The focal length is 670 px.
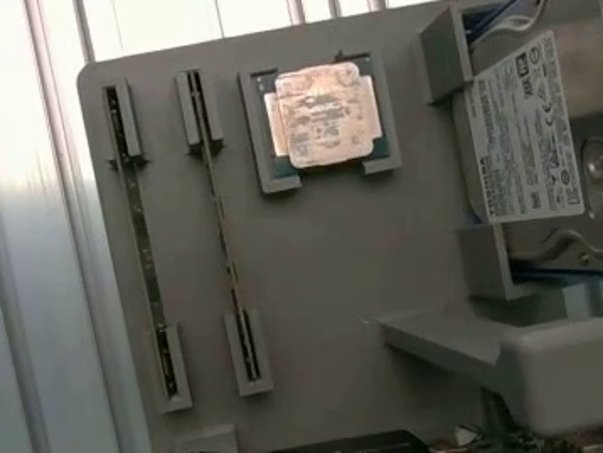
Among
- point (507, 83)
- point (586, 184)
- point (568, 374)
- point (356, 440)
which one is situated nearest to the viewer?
point (568, 374)

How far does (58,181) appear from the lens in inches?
11.89

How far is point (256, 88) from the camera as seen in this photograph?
0.30 meters

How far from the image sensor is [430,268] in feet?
1.04

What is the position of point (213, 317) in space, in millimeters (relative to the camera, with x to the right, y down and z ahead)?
(-41, 42, 301)

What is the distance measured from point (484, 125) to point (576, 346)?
5.02 inches

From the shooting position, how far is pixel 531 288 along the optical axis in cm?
28.8

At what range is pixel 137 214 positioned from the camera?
0.29 meters

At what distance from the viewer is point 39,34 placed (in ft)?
1.00

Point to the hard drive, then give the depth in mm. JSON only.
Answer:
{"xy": [598, 143], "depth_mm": 215}

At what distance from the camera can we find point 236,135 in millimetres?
307

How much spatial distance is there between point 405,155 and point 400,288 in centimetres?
6.2

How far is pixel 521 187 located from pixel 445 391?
106mm

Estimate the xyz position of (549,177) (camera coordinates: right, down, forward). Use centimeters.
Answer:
(8.8, -1.7, 24.5)

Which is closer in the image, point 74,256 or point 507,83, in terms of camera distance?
point 507,83

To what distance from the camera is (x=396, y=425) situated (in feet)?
1.02

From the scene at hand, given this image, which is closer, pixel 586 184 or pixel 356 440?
pixel 586 184

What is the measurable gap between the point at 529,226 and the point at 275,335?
0.389 feet

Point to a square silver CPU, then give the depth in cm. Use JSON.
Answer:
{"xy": [325, 115], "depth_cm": 30.1}
